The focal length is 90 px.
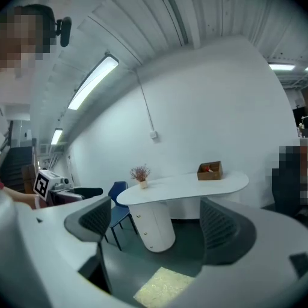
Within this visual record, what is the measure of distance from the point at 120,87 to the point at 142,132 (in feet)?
3.390

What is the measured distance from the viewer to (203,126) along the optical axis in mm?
960

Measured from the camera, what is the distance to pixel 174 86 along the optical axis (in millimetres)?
1030

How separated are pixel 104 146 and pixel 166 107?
137.8 centimetres

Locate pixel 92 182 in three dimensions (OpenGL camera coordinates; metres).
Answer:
(-1.620, -0.762, -2.047)

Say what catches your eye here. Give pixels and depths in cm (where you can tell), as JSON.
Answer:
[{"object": "pale stool", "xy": [164, 286]}, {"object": "table", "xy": [182, 183], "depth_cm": 82.4}]

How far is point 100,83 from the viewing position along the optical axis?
130.0cm

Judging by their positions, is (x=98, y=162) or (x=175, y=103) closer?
(x=175, y=103)

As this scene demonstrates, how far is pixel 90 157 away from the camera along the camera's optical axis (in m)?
1.957

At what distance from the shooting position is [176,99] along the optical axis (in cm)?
104.7

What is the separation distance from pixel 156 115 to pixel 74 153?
299.5 centimetres

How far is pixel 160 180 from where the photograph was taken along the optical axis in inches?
45.36

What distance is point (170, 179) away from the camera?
41.81 inches

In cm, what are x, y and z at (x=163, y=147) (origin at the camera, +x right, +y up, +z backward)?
(13.1, 8.3, -118.3)

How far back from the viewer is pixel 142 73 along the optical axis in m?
1.192

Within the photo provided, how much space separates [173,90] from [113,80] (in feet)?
3.999

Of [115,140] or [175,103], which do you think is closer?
[175,103]

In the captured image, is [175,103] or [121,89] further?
[121,89]
